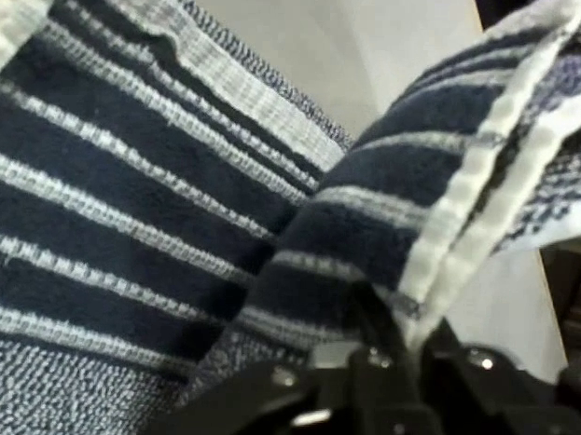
Distance of pixel 287,120 from the lens, in cm?
27.2
So how far away from us is pixel 150,263 in this picture, in cm?
23.2
From where this photo was taken, how far away is pixel 145,321, in cm?
23.5
What's the camera depth reading for pixel 378,382, in cm?
12.0
Which one is closer to the lens, pixel 146,341 or pixel 35,334, in this image?
pixel 35,334
From where this photo was taken, how far away is pixel 153,283, in cm?
23.5
